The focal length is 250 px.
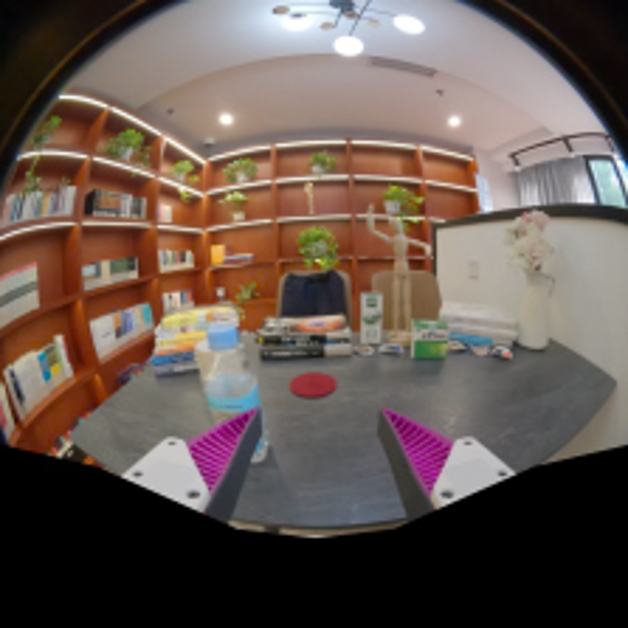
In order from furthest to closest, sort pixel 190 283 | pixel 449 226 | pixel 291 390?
pixel 190 283 → pixel 449 226 → pixel 291 390

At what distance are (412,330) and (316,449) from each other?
35.2cm

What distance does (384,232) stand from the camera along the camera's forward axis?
8.229 feet

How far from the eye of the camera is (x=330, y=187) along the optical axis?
2417 mm

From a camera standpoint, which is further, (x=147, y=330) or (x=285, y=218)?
(x=285, y=218)

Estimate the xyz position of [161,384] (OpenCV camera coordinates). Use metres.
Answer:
(-0.323, 0.149, 0.434)

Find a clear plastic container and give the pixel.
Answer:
(232, 375)

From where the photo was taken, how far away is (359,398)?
1.293 feet

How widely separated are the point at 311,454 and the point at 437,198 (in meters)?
2.925

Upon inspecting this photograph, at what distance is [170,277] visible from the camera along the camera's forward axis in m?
2.153

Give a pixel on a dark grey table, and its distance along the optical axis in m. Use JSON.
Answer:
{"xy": [339, 423], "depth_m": 0.331}

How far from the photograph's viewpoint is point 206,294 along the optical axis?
2.618 metres

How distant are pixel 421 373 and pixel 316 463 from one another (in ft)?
0.980

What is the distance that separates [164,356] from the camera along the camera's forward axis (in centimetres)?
49.3

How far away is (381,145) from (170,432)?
2871 millimetres

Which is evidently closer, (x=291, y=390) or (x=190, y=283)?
(x=291, y=390)

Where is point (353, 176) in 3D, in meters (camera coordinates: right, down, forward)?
(0.403, -1.427, 2.238)

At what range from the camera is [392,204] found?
223.0cm

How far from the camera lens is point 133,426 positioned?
0.284 metres
